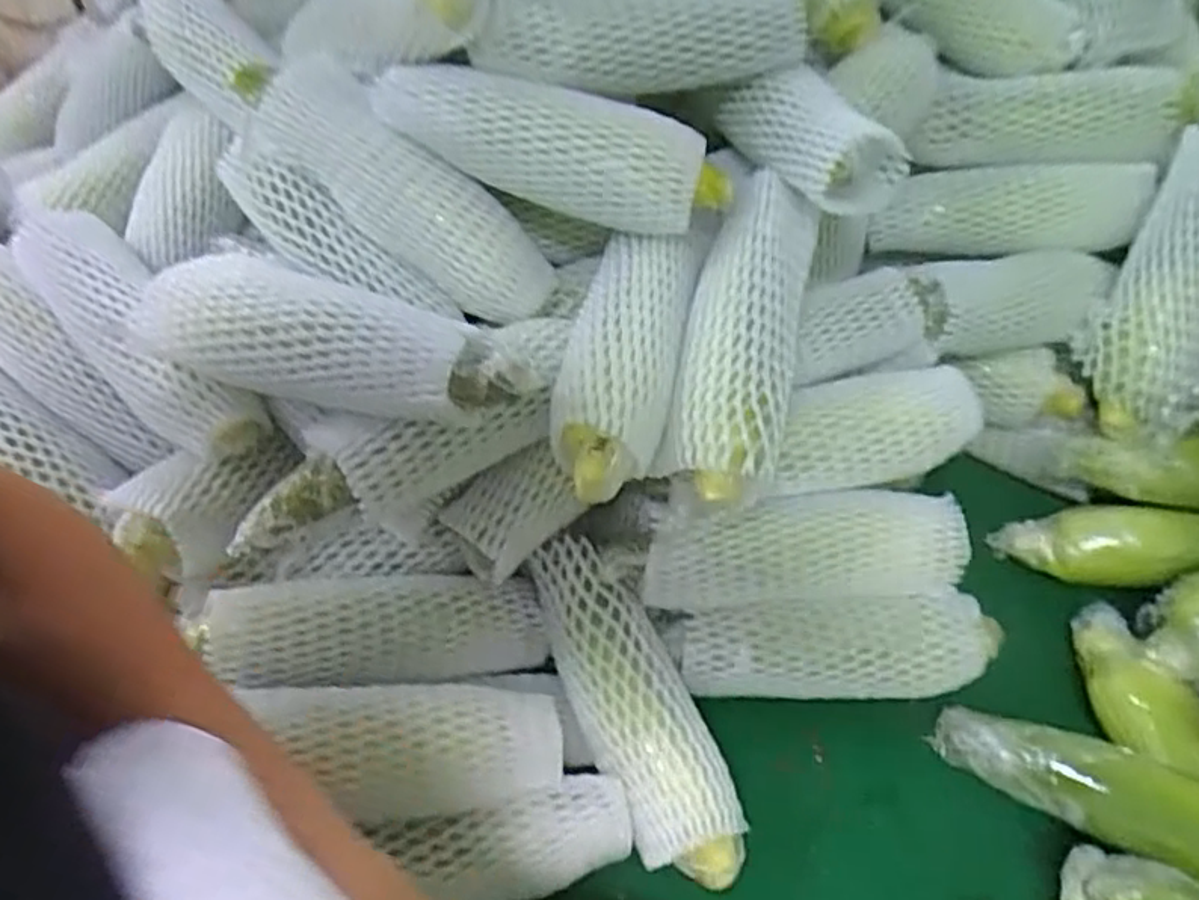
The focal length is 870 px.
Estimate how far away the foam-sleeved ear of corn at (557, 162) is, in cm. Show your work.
Edge pixels: (372, 83), (702, 194)
True size ≈ 21.4 cm
Apparent size = sqrt((702 - 372)^2 + (194 - 83)^2) = 348 px
Distance = focal length * true size / apparent size = 870 * 21.4 / 348 = 53.5 cm
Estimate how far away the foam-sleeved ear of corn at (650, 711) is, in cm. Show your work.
Edge pixels: (555, 539), (722, 891)
True size ≈ 23.6 cm
Apparent size = sqrt((722 - 555)^2 + (891 - 539)^2) = 390 px
Distance = focal length * true size / apparent size = 870 * 23.6 / 390 = 52.6 cm
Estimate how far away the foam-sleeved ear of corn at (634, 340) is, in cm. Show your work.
Edge pixels: (655, 237), (583, 503)
True size ≈ 16.3 cm
Apparent size = sqrt((655 - 583)^2 + (503 - 237)^2) = 276 px
Distance = focal length * true size / apparent size = 870 * 16.3 / 276 = 51.4 cm
